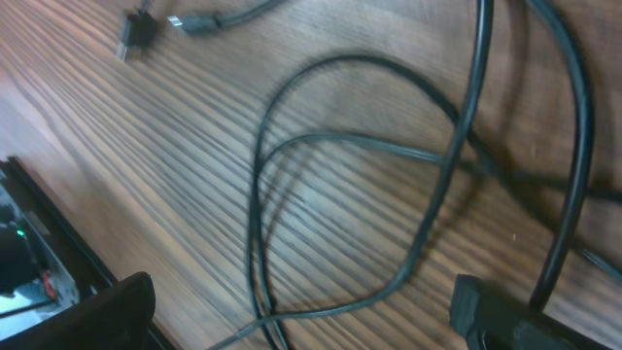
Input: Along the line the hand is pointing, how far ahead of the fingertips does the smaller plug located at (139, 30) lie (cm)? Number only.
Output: 11.0
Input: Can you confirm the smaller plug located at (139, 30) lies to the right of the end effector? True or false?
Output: False
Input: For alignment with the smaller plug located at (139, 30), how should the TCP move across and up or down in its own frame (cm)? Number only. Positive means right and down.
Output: -9.0, -7.2
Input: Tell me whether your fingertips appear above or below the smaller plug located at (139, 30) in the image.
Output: Below
